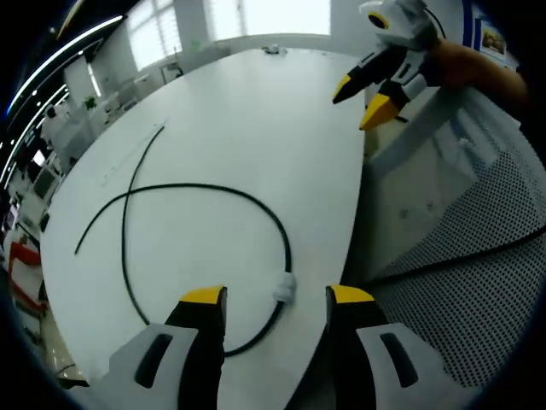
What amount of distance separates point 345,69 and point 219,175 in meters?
0.933

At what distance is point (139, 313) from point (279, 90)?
647mm

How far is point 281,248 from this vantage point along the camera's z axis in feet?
0.708

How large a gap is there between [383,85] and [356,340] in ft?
0.722

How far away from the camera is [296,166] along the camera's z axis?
29.1 centimetres

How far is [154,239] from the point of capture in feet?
0.752

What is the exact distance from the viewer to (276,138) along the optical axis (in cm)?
33.7

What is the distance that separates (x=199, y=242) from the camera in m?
0.225

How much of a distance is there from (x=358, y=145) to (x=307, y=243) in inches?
9.15

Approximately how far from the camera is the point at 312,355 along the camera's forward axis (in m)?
0.144

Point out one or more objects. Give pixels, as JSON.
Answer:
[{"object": "cable gland", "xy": [285, 287]}]

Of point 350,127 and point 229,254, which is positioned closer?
point 229,254

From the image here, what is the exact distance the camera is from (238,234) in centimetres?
22.9

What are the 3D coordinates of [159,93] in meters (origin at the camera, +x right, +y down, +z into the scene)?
(-0.656, -0.638, 0.706)

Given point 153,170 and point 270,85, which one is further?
point 270,85

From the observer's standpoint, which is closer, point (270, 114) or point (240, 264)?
point (240, 264)

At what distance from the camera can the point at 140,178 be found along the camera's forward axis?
31.0 cm

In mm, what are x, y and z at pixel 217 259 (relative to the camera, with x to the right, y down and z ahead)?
(-73, 65, 212)
